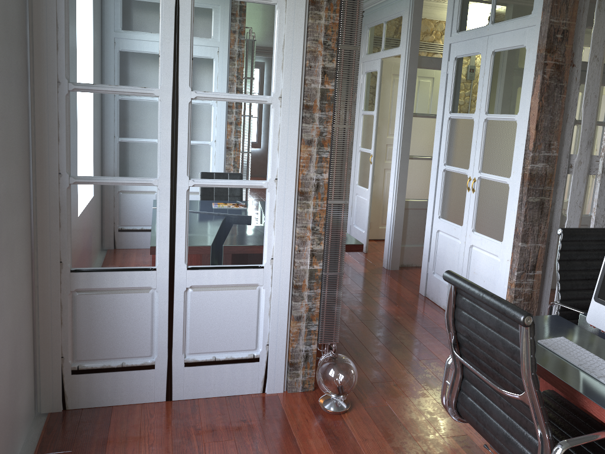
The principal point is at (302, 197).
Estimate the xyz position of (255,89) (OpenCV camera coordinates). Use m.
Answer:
(-0.24, -0.54, 2.62)

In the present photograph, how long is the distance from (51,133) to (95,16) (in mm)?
570

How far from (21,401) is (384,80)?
17.0 feet

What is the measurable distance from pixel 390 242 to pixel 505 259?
185cm

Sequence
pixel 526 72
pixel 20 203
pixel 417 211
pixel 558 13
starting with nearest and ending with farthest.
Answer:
pixel 20 203 < pixel 558 13 < pixel 526 72 < pixel 417 211

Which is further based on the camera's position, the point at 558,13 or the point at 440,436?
the point at 558,13

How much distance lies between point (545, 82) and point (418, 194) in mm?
2649

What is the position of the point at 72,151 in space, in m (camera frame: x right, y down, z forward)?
(-1.07, -0.22, 2.45)

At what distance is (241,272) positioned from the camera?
275 centimetres

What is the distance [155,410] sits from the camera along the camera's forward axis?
267 centimetres

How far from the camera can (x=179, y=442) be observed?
2.43 metres

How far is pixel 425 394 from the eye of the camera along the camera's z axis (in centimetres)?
299

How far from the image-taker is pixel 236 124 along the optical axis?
2625mm

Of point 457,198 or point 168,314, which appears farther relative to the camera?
point 457,198

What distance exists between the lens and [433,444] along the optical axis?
2.52m

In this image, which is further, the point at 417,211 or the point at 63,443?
the point at 417,211

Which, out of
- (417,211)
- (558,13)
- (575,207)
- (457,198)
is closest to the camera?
(558,13)

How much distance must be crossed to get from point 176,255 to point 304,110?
98cm

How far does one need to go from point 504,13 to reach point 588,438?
3.00 metres

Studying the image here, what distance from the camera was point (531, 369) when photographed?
148 cm

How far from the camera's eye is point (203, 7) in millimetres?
2494

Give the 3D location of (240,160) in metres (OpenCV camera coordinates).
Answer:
(-0.31, -0.19, 2.66)

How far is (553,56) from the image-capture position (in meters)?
2.89
